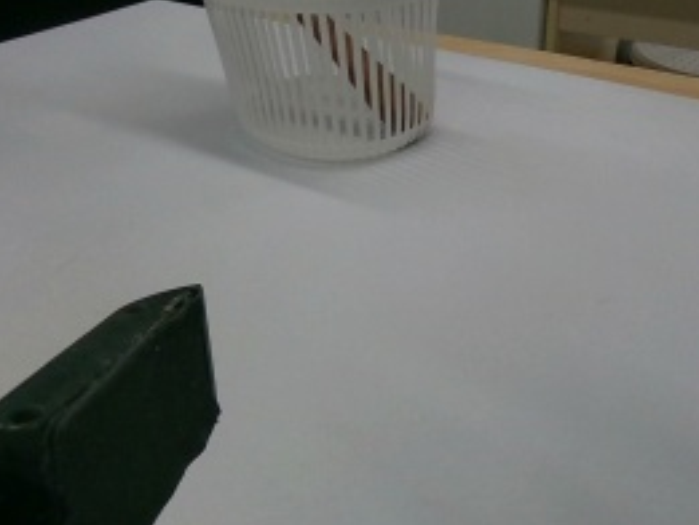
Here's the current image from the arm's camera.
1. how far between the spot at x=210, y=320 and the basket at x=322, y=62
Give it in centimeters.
About 14.1 cm.
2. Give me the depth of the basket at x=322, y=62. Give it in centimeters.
29.7 cm.
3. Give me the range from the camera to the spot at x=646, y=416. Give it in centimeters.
It's about 18.0 cm away.
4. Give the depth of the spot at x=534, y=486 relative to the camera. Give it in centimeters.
Maybe 16.6 cm.
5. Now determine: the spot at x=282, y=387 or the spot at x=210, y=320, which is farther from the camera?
The more distant is the spot at x=210, y=320.
